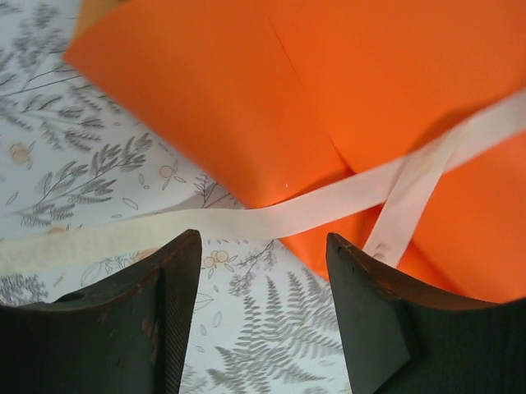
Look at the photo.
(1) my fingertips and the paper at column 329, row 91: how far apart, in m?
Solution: ~0.130 metres
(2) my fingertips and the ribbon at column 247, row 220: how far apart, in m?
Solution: ~0.084 metres
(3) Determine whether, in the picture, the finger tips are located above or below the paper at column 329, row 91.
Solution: below
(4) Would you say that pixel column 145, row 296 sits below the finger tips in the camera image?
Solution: yes
